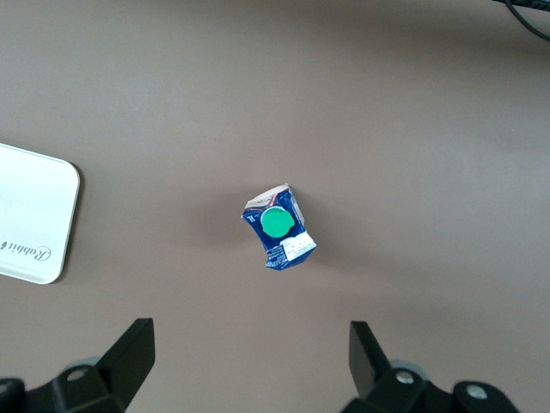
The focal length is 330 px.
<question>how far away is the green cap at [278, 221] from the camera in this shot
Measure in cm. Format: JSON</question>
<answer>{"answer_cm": 36.7}</answer>
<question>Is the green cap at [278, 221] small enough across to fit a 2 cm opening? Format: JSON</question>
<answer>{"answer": false}</answer>
